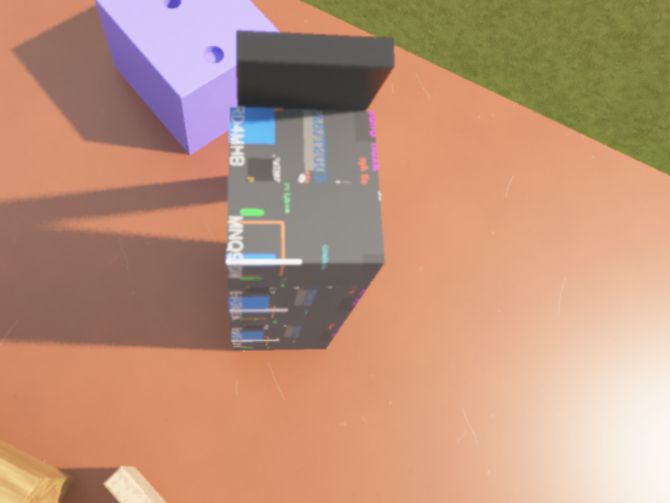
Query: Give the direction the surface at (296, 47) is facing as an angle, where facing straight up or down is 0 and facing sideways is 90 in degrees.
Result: About 14°.
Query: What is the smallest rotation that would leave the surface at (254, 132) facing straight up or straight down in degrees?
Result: About 0°.
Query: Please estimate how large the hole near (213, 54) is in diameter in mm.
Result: About 10 mm.
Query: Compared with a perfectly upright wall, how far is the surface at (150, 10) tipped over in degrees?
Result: About 90°.
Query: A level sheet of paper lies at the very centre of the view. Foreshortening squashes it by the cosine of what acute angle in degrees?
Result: About 20°.
